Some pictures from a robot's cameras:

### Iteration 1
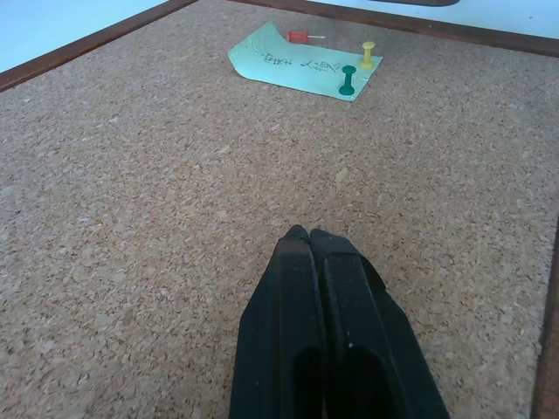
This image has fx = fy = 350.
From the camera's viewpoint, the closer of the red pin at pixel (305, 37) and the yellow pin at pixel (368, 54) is the yellow pin.
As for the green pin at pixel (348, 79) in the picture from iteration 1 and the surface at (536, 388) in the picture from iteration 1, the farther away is the green pin at pixel (348, 79) in the picture from iteration 1.
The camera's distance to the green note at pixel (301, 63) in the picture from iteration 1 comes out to 191 mm.

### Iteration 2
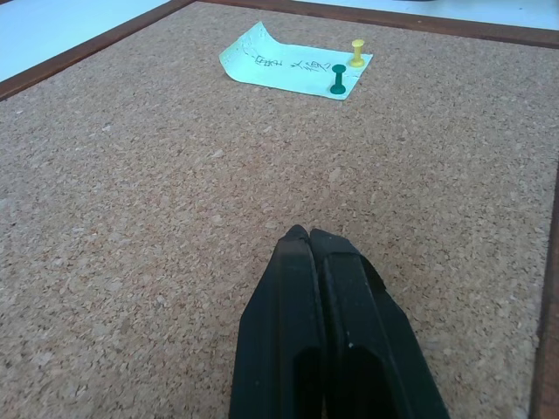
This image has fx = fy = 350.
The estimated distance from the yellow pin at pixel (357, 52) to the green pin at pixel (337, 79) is 27 mm.
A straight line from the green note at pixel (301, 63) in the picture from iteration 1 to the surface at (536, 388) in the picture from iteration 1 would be 175 mm long.
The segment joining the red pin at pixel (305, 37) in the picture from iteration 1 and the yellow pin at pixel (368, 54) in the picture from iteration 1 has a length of 52 mm.
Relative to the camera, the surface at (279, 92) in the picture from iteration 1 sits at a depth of 172 mm.
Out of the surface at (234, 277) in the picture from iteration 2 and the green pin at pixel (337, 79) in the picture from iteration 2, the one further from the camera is the green pin at pixel (337, 79) in the picture from iteration 2.
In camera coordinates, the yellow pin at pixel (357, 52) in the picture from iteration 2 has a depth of 180 mm.
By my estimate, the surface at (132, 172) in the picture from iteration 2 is 138 mm from the camera.
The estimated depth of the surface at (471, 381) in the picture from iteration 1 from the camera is 81 mm.
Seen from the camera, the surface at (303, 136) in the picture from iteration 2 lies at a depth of 147 mm.
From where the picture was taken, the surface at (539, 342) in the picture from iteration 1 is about 86 mm away.
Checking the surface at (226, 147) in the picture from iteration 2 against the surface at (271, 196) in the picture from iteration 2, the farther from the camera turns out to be the surface at (226, 147) in the picture from iteration 2.
